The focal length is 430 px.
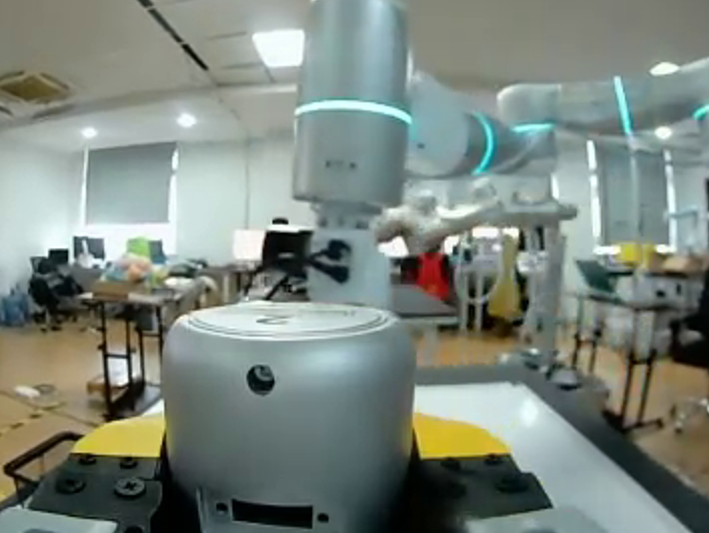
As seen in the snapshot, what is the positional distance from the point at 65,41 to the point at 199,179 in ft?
8.810

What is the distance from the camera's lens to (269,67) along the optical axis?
11.489ft

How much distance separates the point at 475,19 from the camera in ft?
8.717

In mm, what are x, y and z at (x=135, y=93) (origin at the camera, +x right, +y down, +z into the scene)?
(-2258, -1805, 3735)

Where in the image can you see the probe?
(289,501)

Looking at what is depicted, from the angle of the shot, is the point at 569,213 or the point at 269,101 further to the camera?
the point at 269,101

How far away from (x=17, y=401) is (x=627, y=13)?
497.2 centimetres

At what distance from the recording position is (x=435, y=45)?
10.261ft

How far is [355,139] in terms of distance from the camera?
12.27 inches

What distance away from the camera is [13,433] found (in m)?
1.573

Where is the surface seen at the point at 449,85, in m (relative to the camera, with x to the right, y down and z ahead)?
(1.003, -1.798, 3.941)

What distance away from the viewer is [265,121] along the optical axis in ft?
15.274

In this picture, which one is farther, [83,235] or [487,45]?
[83,235]

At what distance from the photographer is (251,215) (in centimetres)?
506.3

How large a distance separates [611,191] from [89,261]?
6544 millimetres

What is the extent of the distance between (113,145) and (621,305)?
5.668 meters

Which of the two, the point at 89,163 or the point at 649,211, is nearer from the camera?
the point at 649,211

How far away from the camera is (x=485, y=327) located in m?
4.714
